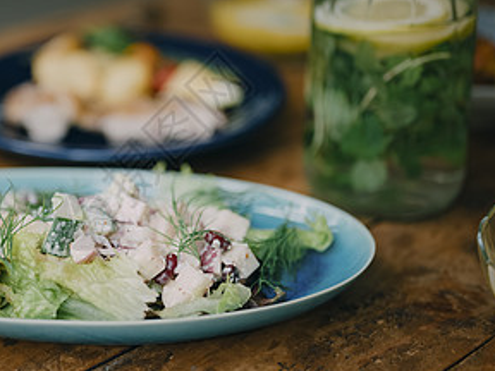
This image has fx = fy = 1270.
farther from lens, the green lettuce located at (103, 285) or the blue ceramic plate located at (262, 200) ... The blue ceramic plate.
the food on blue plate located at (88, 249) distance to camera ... 61 cm.
